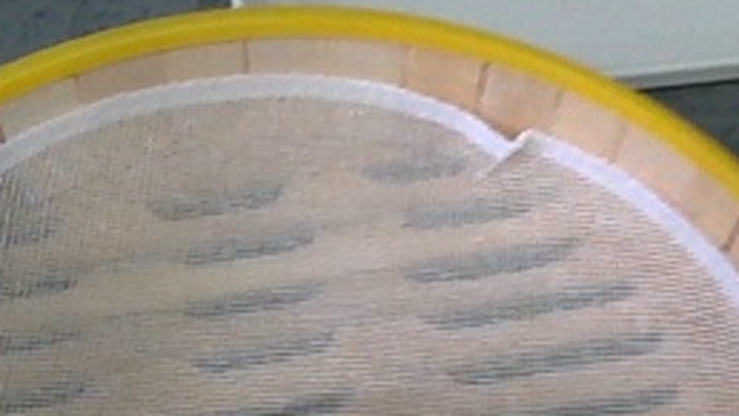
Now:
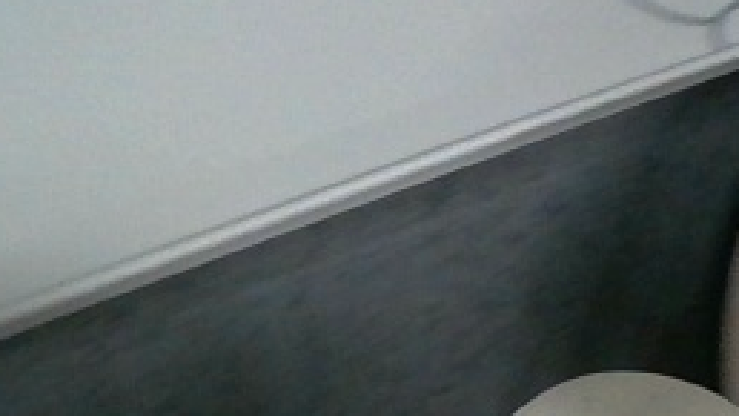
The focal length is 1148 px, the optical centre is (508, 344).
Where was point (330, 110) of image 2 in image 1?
out of view
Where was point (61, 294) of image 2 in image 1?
hidden
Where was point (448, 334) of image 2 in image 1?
out of view
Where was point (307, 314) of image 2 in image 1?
[738, 137]
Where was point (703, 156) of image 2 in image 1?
out of view
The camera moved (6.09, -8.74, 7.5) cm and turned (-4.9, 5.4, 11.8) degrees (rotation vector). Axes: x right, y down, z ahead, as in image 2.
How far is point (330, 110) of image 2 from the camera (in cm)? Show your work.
Same point in image 1: out of view, so can't triangulate
Depth by eye ≈ 26.9 cm
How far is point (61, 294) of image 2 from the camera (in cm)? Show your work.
Same point in image 1: hidden, so can't triangulate
Depth by eye ≈ 22.5 cm
